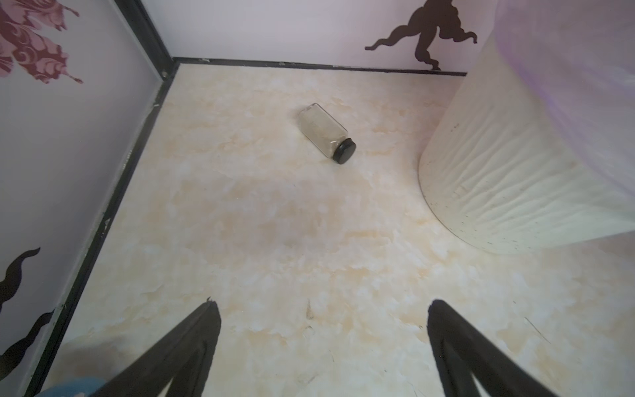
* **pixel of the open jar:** not in the image
